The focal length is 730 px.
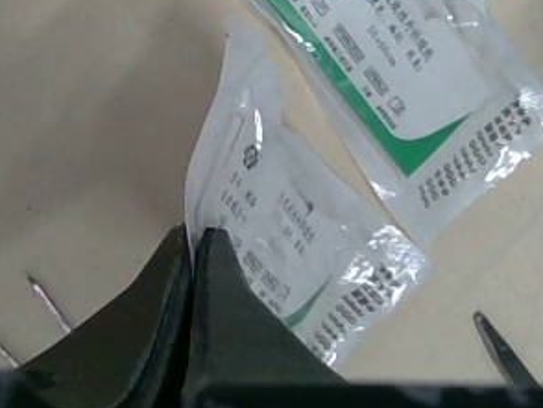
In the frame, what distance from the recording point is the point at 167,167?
18.2 centimetres

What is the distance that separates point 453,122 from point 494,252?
0.052 m

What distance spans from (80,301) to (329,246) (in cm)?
6.9

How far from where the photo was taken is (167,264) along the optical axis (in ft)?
0.390

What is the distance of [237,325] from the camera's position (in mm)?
93

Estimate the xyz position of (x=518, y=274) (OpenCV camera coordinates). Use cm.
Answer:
(8.3, 2.3, 25.3)

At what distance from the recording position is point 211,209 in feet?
0.499

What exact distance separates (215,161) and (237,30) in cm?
3.8

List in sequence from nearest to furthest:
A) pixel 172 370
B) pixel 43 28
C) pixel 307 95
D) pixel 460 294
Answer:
pixel 172 370 → pixel 43 28 → pixel 307 95 → pixel 460 294

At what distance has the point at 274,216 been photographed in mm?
189

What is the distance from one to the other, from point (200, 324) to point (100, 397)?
27 mm

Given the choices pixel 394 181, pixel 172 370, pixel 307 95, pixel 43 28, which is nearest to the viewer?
pixel 172 370

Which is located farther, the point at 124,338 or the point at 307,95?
the point at 307,95

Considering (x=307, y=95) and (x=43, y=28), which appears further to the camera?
(x=307, y=95)

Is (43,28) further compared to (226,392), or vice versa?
(43,28)

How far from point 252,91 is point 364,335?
0.325ft

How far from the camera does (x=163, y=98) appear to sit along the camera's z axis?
0.175m

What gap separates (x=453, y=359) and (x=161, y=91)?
0.144m

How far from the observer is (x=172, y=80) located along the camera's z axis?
6.86 inches

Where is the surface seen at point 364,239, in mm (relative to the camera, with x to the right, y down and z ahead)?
(27, 10, 214)

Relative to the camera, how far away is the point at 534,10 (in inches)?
8.41

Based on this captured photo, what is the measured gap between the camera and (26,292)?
0.586 ft

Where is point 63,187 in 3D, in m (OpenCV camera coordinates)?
(-0.050, -0.004, 0.173)
